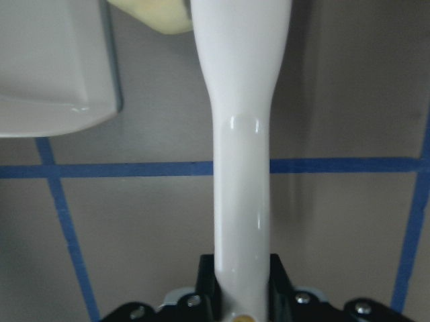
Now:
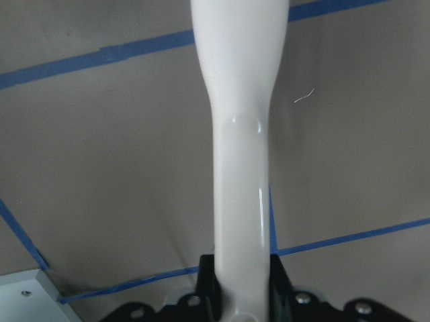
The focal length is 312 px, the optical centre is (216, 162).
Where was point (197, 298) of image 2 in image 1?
on the gripper
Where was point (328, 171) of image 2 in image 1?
out of view
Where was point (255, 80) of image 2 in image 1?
moved
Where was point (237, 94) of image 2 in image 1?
moved
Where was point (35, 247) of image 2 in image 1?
out of view
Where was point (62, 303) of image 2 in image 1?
out of view
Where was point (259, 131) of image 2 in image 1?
moved
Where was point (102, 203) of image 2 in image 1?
out of view
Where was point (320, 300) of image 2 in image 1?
on the gripper
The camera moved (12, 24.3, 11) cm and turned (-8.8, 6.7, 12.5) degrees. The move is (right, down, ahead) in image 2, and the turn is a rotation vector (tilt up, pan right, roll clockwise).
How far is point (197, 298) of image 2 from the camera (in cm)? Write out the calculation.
In image 1: it moves with the camera, so can't triangulate
Estimated depth ≈ 11.5 cm
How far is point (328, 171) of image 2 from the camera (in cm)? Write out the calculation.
In image 1: out of view, so can't triangulate
Estimated depth ≈ 29.0 cm
